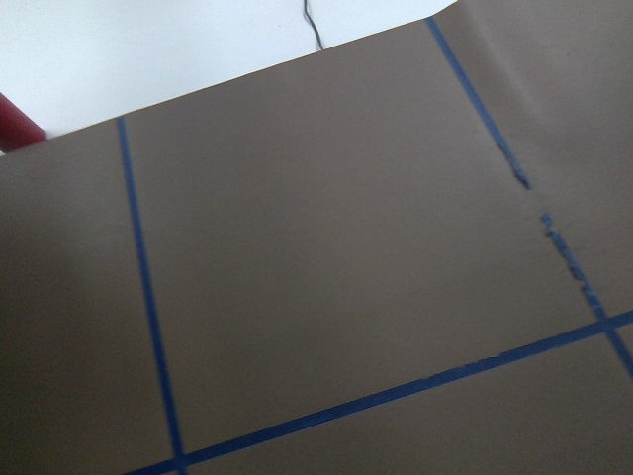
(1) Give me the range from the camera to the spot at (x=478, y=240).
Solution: about 447 millimetres
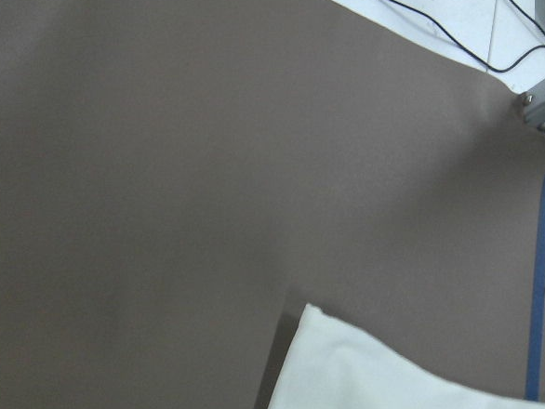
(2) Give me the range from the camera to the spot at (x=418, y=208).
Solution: about 313 millimetres
